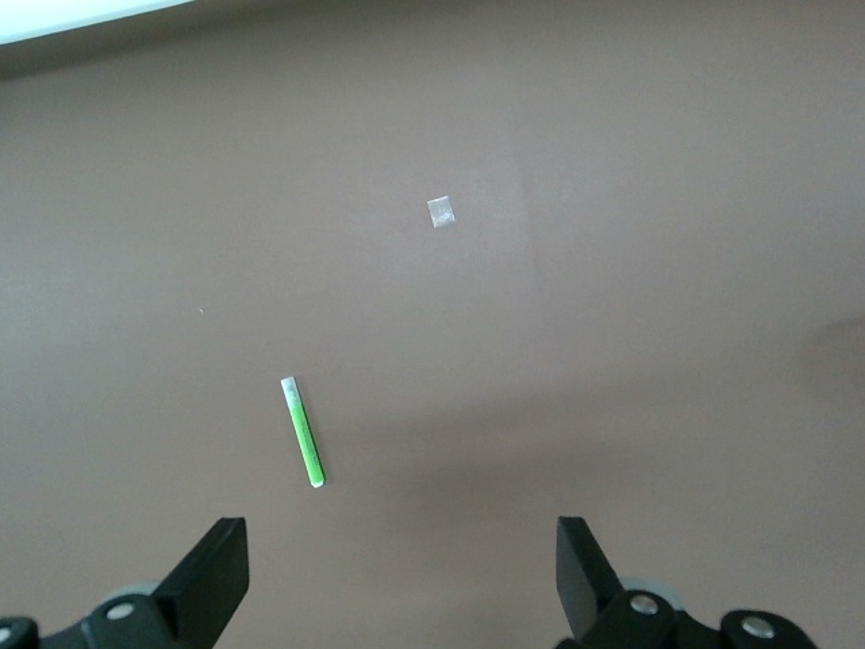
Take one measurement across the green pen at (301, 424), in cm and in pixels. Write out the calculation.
Physical size ~ 13.5 cm
Edge pixels: (287, 377), (320, 487)
Size in pixels = sqrt((320 - 287)**2 + (487 - 377)**2) = 115 px
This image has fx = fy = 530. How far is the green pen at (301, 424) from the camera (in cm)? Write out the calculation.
Distance from the camera = focal length * physical size / size in pixels = 530 * 13.5 / 115 = 62.2 cm
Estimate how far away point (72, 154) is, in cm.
61.6
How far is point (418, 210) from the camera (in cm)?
57.9
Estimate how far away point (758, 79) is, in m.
0.53
